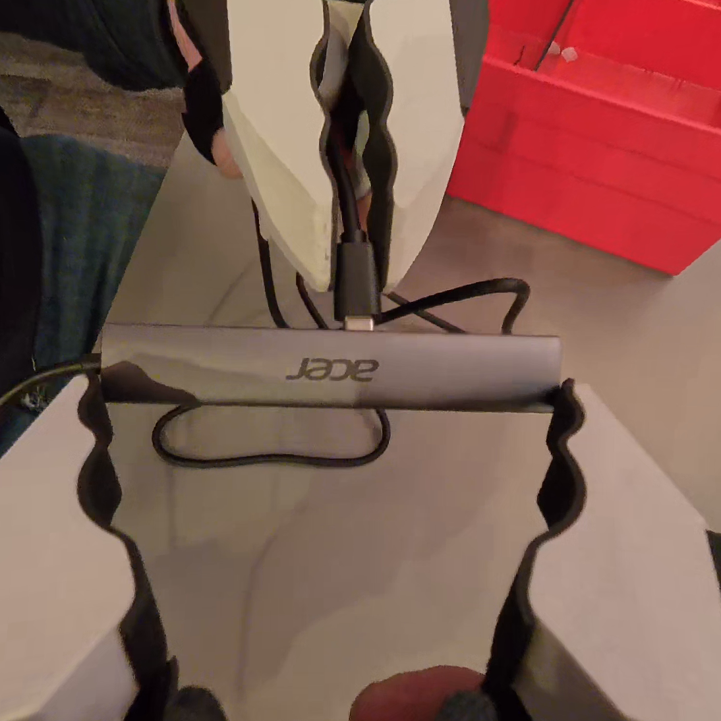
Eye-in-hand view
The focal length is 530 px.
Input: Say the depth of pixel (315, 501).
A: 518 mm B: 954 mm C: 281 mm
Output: C
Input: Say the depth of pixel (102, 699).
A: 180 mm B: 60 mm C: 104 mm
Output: B
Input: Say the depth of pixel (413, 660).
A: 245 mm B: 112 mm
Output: A
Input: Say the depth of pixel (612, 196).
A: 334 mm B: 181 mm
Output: A
